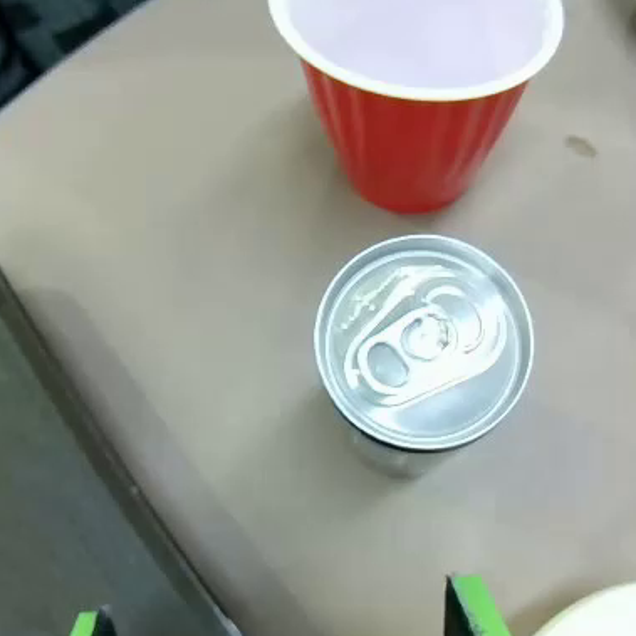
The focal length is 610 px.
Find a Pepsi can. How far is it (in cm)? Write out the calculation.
Location: (425, 351)
Edge pixels: (369, 247), (477, 438)
Size in the image = sqrt((477 - 369)^2 + (438 - 247)^2) = 219 px
True size: about 5.0 cm
Distance from the camera = focal length * true size / size in the image = 610 * 5.0 / 219 = 13.9 cm
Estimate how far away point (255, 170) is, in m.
0.27
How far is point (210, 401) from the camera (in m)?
0.25
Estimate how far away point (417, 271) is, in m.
0.13
